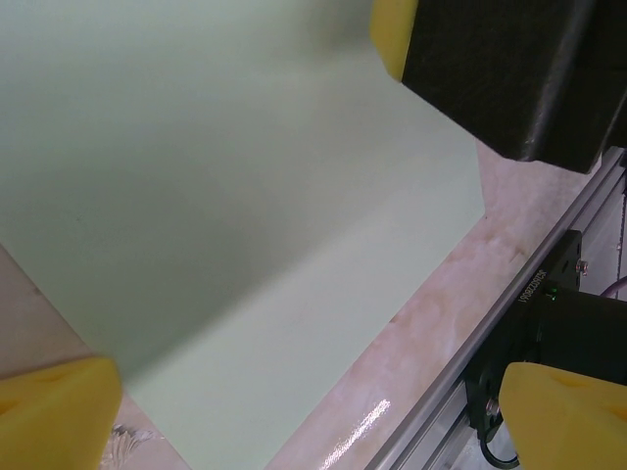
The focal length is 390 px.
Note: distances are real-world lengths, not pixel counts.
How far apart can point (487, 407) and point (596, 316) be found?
90mm

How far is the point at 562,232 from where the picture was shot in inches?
13.00

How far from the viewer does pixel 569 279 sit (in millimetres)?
328

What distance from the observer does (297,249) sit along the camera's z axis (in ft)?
0.426

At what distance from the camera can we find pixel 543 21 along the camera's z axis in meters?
0.066

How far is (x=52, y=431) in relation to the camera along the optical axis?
0.234 feet

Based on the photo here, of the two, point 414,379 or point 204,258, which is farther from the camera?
point 414,379

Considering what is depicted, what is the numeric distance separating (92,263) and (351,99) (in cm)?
9.8

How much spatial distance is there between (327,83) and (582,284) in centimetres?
40.0

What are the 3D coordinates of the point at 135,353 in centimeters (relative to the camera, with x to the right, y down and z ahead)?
(-4.4, 3.0, 9.8)

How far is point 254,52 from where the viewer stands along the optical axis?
0.107m

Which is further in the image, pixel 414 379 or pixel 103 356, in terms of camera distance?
pixel 414 379

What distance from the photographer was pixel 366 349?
16.6cm

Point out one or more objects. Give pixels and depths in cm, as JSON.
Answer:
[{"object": "paper", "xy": [245, 196], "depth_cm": 11.3}, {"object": "rail", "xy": [420, 441], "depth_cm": 21.6}]

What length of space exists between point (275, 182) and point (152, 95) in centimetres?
4.3

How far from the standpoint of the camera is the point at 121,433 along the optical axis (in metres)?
0.099

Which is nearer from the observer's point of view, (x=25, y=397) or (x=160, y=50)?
(x=25, y=397)

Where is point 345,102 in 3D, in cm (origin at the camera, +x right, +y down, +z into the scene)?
(1.3, -4.7, 13.4)
